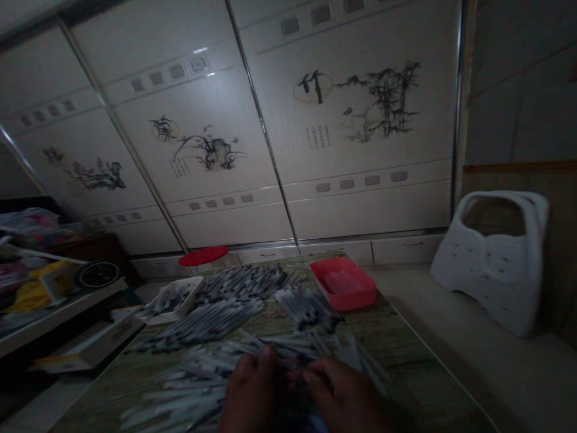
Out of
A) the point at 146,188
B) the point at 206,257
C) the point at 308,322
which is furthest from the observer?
the point at 146,188

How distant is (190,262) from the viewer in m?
1.234

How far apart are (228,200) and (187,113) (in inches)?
30.40

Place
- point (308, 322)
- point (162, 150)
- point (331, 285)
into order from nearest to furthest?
1. point (308, 322)
2. point (331, 285)
3. point (162, 150)

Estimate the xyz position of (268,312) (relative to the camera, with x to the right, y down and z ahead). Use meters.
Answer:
(-0.055, 0.353, 0.514)

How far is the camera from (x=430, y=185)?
115.4 cm

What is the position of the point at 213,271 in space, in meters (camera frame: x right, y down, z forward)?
(-0.336, 0.328, 0.842)

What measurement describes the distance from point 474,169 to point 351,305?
1.139 meters

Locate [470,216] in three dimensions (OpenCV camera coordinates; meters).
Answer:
(0.935, 0.002, 0.982)

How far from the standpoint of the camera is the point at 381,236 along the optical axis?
1338 mm

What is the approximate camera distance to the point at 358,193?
4.041 feet

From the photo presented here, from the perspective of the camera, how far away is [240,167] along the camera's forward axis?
1.354 meters

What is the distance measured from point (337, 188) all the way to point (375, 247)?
2.052 ft

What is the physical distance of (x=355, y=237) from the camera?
135.5cm

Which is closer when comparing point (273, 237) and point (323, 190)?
point (323, 190)

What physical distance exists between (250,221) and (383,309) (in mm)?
1203

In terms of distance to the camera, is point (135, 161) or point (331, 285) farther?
point (135, 161)

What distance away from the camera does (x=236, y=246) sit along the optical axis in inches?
66.14

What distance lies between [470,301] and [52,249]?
114.96 inches

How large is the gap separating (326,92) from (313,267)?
45.76 inches

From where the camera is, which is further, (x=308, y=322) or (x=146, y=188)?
(x=146, y=188)

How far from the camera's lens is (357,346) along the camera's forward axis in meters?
0.363

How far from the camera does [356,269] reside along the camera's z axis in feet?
1.890
